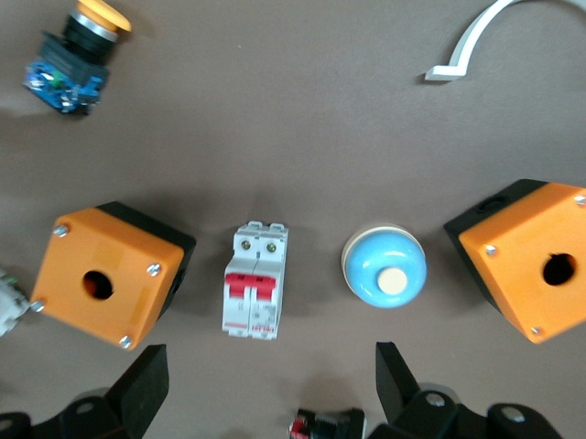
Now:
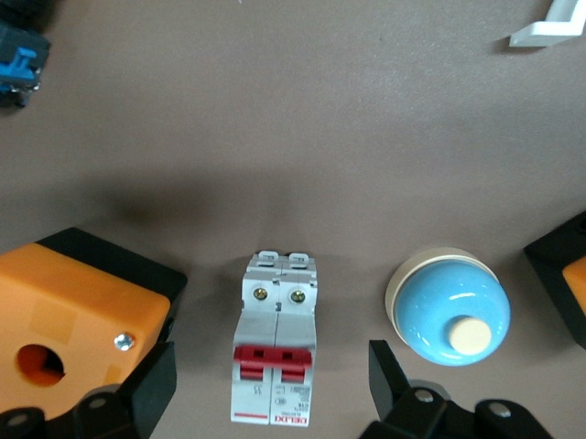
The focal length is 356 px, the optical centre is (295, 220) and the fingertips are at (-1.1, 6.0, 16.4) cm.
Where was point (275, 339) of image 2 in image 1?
[253, 271]
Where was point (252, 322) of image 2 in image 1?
[239, 262]
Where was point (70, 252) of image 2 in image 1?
[118, 215]
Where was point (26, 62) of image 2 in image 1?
[94, 85]
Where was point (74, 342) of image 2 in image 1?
[121, 269]
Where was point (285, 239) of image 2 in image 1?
[268, 213]
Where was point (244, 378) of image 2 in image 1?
[232, 297]
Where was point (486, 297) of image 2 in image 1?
[406, 255]
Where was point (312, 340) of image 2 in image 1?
[278, 273]
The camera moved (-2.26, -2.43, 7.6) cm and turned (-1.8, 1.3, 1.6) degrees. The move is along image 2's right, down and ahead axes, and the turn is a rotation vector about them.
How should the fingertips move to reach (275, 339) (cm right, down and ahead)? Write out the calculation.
Same point in image 1: (253, 271)
Lens distortion: small
With the camera's turn undone = (253, 271) rotated by (1.8, -1.3, -1.6) degrees = (246, 261)
Shift in y = 261 - 339 = -78 px
Pixels from centre = 261 - 220 = 41 px
Depth = (focal length * move down - pixels from centre * move ahead) / shift = (356 * (-2.43) - 41 * 7.6) / (-78) = (-865.08 - 311.6) / (-78) = -1176.68 / (-78) = 15.1 cm
Right of the camera = (x - centre x) * depth / focal length = (275 - 295) * 15.1 / 356 = -0.8 cm
Down from the camera = (y - centre y) * depth / focal length = (339 - 220) * 15.1 / 356 = 5.0 cm
From the fingertips = (right, down, depth) - fingertips = (-0.8, 5.0, 15.1) - (-1.1, 6.0, 16.4) = (0.3, -1.0, -1.3) cm
Would closing now pinch that exact spot? maybe
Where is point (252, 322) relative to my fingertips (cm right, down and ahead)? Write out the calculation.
Same point in image 1: (239, 262)
Lens distortion: small
With the camera's turn undone = (239, 262) rotated by (1.8, -1.3, -1.6) degrees = (232, 252)
Shift in y = 252 - 322 = -70 px
Pixels from centre = 252 - 220 = 32 px
Depth = (focal length * move down - pixels from centre * move ahead) / shift = (356 * (-2.43) - 32 * 7.6) / (-70) = (-865.08 - 243.2) / (-70) = -1108.28 / (-70) = 15.8 cm
Right of the camera = (x - centre x) * depth / focal length = (252 - 295) * 15.8 / 356 = -1.9 cm
Down from the camera = (y - centre y) * depth / focal length = (322 - 220) * 15.8 / 356 = 4.5 cm
From the fingertips = (right, down, depth) - fingertips = (-1.9, 4.5, 15.8) - (-1.1, 6.0, 16.4) = (-0.8, -1.5, -0.6) cm
Would closing now pinch that exact spot? maybe
